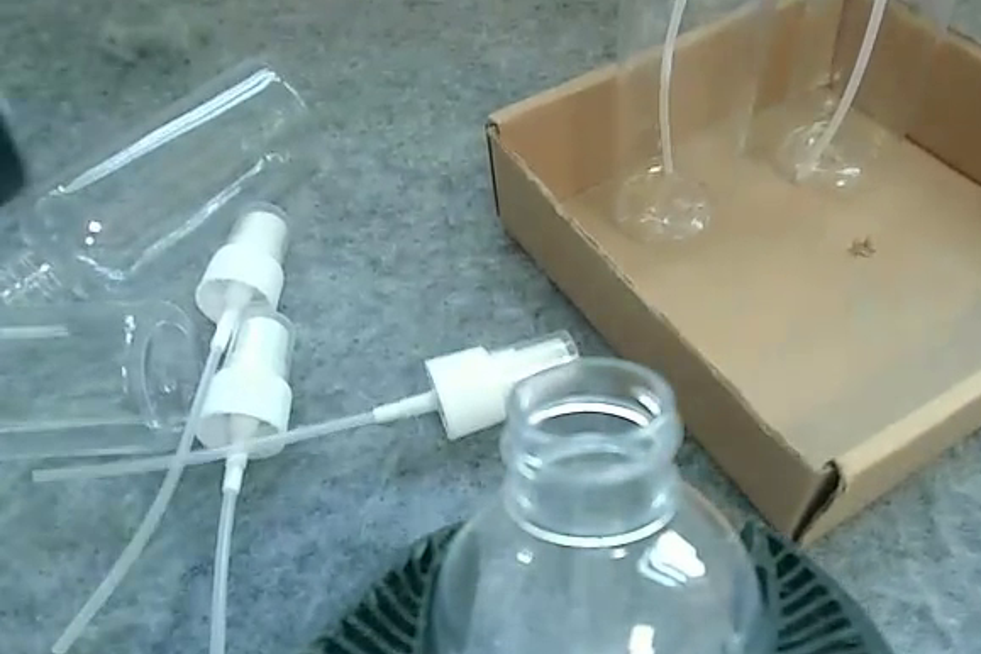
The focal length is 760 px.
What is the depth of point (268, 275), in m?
0.237
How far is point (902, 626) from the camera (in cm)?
18.3
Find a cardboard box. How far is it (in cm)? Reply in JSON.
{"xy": [825, 366], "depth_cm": 22.8}
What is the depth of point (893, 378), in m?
0.225
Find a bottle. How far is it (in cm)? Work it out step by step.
Location: (597, 612)
Endpoints: (439, 581), (756, 581)
Span in the image = 756 - 439 = 317 px
Actual span ≈ 4.5 cm
Depth = focal length · actual span / span in the image = 760 · 4.5 / 317 = 10.8 cm
